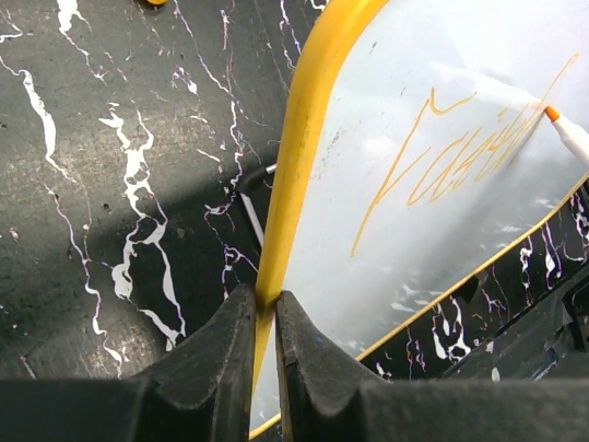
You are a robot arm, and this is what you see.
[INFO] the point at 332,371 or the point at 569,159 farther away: The point at 569,159.
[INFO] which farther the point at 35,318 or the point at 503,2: The point at 35,318.
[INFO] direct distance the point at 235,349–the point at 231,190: 23 centimeters.
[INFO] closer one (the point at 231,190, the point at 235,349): The point at 235,349.
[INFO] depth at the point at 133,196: 28 centimeters.
